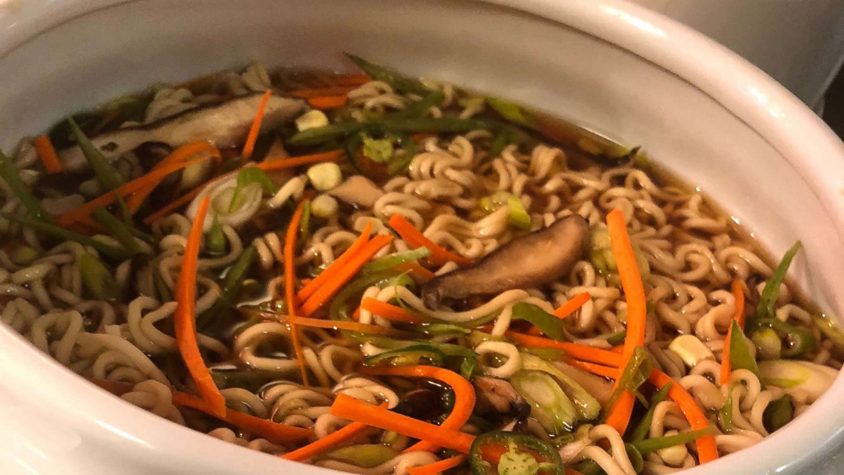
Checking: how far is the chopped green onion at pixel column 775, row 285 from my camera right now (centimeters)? 29.0
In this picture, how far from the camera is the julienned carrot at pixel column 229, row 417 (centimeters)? 24.3
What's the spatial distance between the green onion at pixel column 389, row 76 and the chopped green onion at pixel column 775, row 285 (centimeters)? 14.8
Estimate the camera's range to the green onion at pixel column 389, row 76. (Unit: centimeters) 35.5
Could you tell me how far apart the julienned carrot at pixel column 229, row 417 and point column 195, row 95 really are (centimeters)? 13.4
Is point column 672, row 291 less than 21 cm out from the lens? No.
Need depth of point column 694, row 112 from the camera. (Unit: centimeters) 32.0
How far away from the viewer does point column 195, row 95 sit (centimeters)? 33.7
